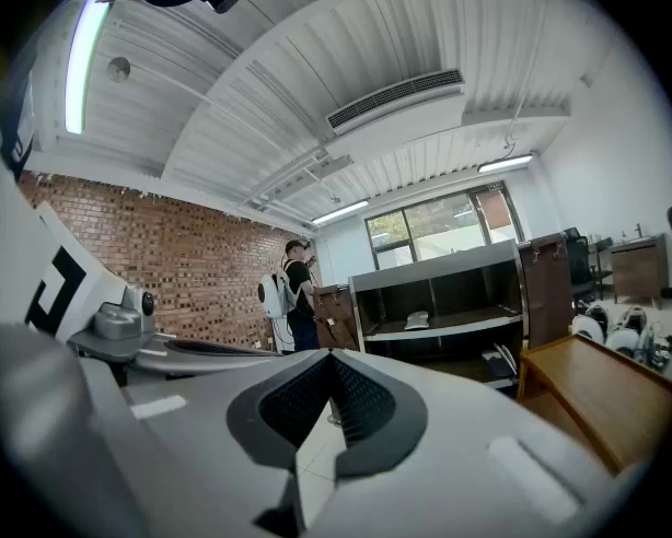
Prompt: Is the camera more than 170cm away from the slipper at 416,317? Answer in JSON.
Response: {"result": false}

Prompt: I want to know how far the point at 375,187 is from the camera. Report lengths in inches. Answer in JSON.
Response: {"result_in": 124.2}

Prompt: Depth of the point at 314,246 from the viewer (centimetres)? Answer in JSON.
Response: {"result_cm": 431.5}

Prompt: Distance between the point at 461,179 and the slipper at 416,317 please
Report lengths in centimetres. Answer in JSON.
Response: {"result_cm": 360.7}

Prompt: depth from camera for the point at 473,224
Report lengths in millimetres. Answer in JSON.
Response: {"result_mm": 2958}

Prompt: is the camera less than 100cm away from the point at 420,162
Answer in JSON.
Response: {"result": false}

